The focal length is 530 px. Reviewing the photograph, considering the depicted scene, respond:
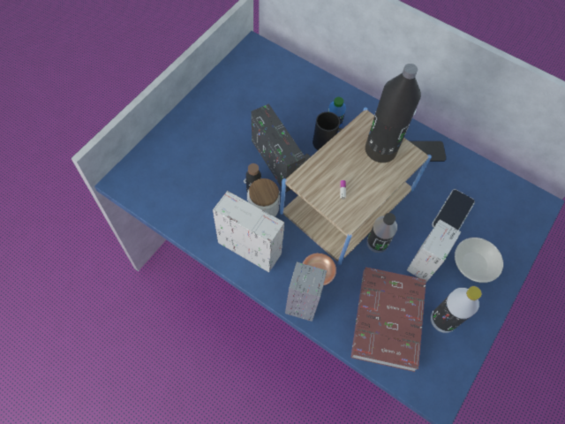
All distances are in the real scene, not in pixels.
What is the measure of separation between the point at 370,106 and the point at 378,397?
1.058 meters

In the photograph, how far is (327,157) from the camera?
140.6cm

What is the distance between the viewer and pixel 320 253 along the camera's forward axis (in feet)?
4.848

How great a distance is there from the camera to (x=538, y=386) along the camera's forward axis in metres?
2.002

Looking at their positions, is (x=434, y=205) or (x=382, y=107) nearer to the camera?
(x=382, y=107)

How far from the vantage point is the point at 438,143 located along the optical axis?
1655 millimetres

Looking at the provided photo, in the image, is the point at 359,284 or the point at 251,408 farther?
the point at 251,408

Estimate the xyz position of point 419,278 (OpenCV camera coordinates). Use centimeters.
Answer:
(36.8, 17.9, 141.7)

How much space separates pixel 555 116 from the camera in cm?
147.4

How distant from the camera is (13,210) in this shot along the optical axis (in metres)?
2.244

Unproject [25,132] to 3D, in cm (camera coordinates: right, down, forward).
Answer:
(-119.0, -36.6, 242.7)

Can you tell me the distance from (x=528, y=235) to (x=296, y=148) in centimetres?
71.8

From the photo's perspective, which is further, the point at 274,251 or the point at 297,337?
the point at 297,337

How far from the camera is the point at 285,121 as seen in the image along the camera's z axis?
5.513 ft

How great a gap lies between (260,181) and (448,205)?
1.841 ft

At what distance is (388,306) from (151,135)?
877mm

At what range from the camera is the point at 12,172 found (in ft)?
7.638
